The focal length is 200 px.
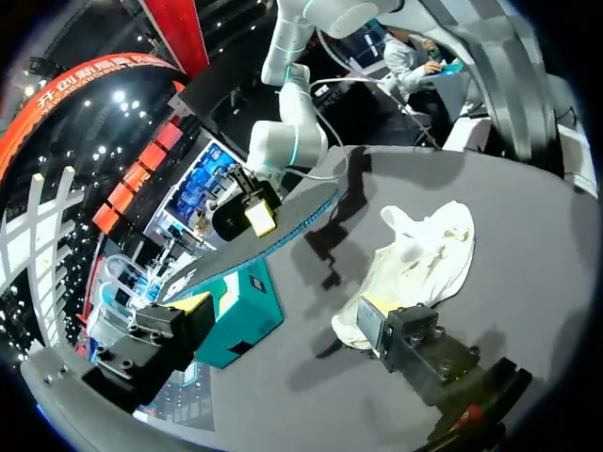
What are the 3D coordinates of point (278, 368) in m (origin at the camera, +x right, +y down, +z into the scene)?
(-0.035, 0.325, 0.362)

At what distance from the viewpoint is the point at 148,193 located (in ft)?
16.763

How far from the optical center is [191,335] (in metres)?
0.075

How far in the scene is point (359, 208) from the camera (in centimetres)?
53.1

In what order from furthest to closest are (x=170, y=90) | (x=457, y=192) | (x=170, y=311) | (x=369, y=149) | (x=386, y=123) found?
(x=170, y=90) > (x=386, y=123) > (x=369, y=149) > (x=457, y=192) > (x=170, y=311)

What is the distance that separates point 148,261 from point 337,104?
6.967m

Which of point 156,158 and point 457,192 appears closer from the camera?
point 457,192

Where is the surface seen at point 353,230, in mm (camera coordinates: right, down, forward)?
(152, 15, 493)

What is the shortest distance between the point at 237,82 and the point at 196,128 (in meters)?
4.165

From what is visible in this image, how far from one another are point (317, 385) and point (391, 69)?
1.750 m

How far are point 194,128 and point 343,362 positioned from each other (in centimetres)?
662.9

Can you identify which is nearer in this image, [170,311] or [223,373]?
[170,311]

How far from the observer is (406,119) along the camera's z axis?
1.652 meters

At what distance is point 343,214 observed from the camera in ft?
1.865

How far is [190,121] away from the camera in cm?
498.7

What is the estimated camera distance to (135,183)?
15.751 feet

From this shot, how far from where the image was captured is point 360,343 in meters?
0.225

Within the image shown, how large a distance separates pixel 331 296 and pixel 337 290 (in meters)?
0.019

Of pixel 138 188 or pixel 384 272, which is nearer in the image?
pixel 384 272

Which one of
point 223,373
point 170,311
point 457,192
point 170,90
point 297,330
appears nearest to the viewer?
point 170,311

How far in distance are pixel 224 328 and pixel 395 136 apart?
2.386 metres

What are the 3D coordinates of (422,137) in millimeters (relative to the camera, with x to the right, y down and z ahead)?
(1268, -864, 1533)

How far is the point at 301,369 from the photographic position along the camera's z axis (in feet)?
1.066
